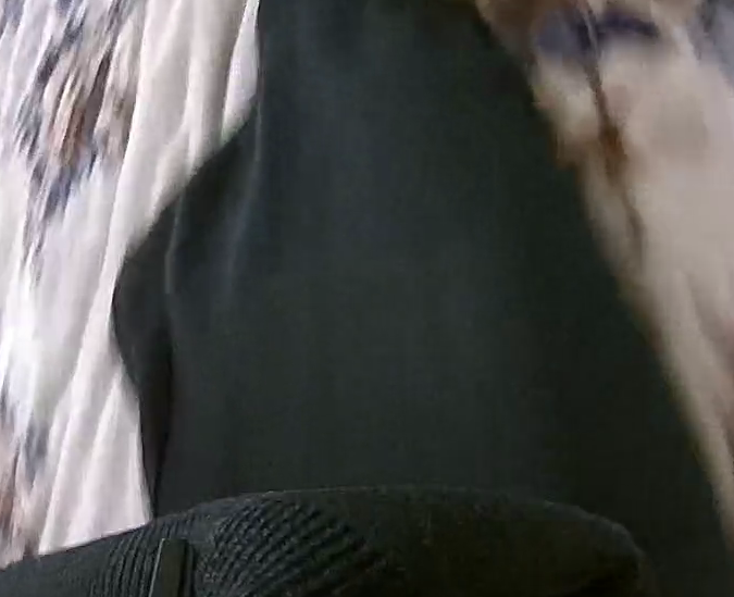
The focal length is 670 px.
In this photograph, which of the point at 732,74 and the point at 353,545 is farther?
the point at 732,74

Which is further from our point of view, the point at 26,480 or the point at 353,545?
the point at 26,480

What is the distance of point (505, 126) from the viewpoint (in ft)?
0.847

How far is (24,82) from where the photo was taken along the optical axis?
56.6 cm

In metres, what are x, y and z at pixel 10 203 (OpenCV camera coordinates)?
(-0.336, -0.100, 0.572)

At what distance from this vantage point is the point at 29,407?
52.0cm

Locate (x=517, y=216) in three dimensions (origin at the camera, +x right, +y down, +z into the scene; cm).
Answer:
(5.7, -3.1, 24.8)

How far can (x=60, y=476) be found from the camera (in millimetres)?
478

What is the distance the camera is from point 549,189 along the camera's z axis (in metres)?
0.249

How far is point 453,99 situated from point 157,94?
24.1 cm

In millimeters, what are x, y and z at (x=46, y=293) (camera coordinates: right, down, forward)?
(-266, -9, 513)

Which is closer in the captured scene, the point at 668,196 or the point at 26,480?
the point at 668,196

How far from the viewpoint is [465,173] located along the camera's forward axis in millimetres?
257

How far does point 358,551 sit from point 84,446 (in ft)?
1.383

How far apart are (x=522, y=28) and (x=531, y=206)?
8.1 cm

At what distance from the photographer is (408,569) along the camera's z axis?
9.6 centimetres

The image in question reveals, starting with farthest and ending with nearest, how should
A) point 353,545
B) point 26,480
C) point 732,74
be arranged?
point 26,480 → point 732,74 → point 353,545

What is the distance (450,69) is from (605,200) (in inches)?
3.28

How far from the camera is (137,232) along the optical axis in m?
0.423

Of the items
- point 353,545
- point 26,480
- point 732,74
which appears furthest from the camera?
point 26,480

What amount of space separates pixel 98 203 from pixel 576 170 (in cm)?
35.4

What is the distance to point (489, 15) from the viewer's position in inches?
10.82

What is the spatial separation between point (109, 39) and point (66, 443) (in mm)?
323
